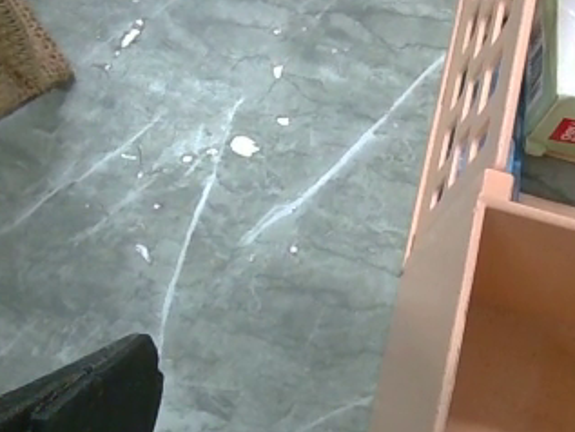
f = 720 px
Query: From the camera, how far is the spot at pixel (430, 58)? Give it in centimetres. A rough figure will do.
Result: 25 centimetres
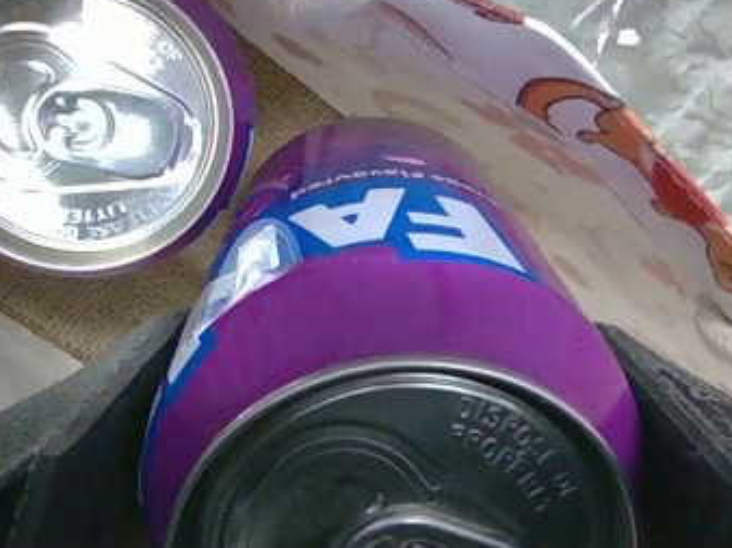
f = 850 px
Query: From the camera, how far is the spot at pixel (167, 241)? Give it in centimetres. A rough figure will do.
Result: 16 centimetres
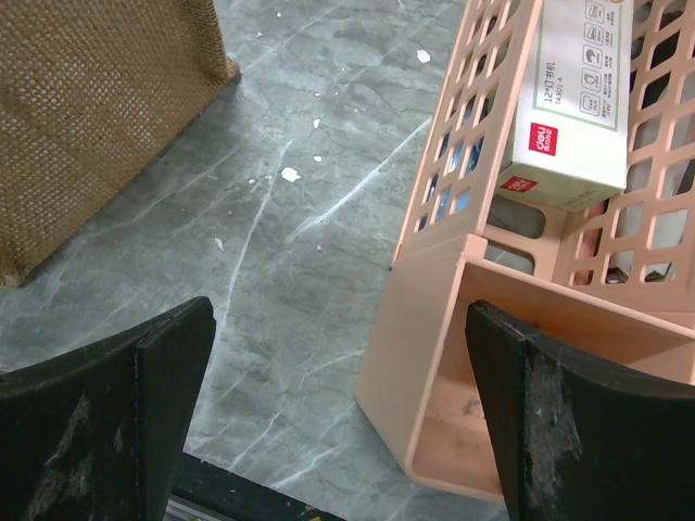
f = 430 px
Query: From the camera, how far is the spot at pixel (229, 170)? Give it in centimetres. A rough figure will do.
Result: 20 centimetres
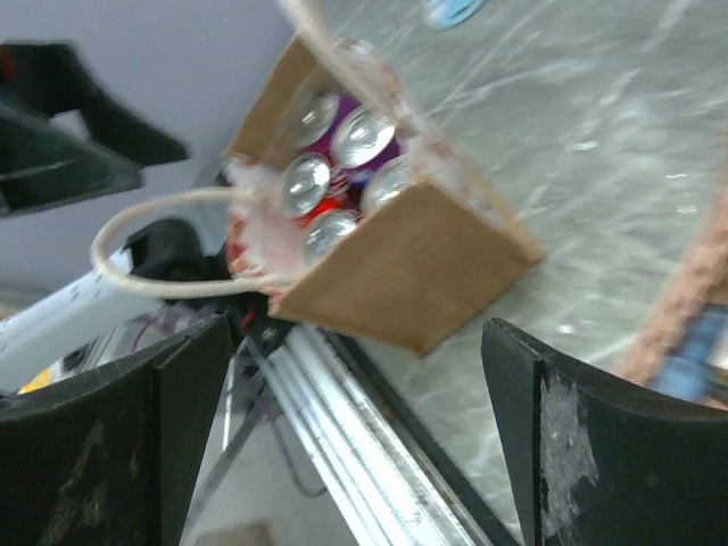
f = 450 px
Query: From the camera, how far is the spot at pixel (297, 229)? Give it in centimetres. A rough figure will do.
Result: 39 centimetres
